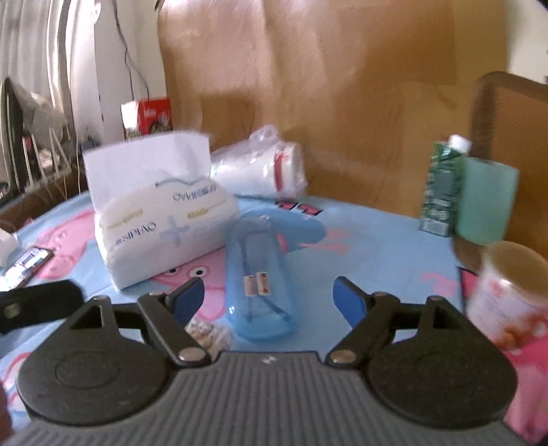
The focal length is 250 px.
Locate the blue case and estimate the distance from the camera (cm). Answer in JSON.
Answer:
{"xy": [260, 274], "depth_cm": 18.1}

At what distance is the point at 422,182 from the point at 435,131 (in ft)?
0.266

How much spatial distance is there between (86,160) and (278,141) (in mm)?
308

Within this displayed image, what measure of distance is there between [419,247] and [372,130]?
19.7 centimetres

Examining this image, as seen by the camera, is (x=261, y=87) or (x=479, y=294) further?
(x=261, y=87)

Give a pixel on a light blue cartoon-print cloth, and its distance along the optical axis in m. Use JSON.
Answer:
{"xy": [377, 240], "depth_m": 0.270}

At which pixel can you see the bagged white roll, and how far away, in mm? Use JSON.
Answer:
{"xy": [260, 172], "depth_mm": 359}

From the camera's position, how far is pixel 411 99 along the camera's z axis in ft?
0.971

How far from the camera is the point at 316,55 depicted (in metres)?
0.344

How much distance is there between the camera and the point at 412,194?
35.2 cm

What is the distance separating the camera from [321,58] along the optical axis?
0.344 m

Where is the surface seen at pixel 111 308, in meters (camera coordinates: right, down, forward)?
(-0.055, 0.031, 0.073)

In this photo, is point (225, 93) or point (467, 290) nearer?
point (467, 290)

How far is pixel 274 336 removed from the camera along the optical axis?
0.166 m

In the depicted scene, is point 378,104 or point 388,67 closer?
point 388,67

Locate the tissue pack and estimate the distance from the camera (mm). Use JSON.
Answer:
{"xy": [161, 220], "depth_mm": 228}

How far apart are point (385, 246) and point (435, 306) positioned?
0.650 ft

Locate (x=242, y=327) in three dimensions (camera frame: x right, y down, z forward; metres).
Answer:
(-0.017, 0.071, 0.158)

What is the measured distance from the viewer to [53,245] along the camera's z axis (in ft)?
0.964

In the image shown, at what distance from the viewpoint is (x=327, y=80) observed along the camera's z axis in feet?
1.169

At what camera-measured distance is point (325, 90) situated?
368 millimetres
